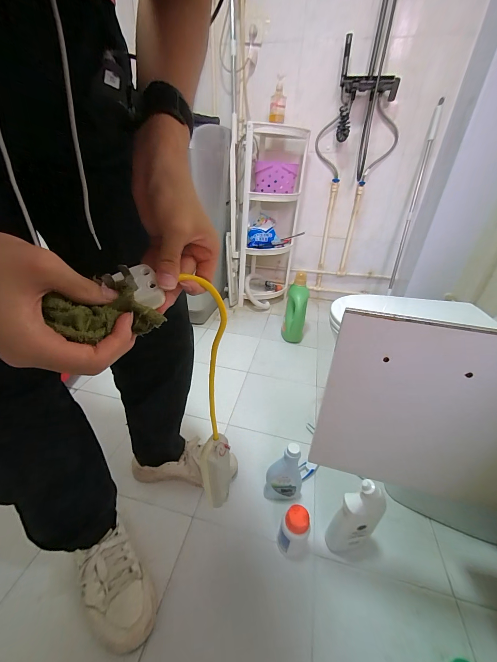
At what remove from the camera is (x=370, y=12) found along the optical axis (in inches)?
51.56

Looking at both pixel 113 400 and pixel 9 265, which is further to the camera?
pixel 113 400

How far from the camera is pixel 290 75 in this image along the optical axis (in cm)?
150.8

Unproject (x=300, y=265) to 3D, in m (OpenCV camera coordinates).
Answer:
(0.368, -0.467, 1.904)

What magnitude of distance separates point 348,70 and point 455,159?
0.730m

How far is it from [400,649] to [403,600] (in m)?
0.079

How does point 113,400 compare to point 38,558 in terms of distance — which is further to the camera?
point 113,400

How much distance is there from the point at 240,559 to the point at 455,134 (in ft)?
6.685

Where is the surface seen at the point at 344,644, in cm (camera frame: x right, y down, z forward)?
(19.3, 63.1, 53.7)

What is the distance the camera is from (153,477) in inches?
28.99

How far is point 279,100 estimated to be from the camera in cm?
142.7

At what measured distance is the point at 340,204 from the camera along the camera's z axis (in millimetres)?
1706

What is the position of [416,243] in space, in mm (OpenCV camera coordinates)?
(999, -524, 1591)

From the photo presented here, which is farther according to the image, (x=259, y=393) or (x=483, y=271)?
(x=483, y=271)

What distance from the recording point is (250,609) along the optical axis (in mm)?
571

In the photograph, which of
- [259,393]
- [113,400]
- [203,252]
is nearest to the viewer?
[203,252]

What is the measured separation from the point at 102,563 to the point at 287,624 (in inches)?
15.67

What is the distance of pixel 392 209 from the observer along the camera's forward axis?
1.649 metres

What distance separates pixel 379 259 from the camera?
70.59 inches

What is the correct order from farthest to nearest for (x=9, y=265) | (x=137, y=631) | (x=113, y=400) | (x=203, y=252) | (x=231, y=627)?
(x=113, y=400), (x=231, y=627), (x=137, y=631), (x=203, y=252), (x=9, y=265)

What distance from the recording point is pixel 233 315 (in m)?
1.729

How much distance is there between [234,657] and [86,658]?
0.885 ft

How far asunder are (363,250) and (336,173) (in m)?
0.508
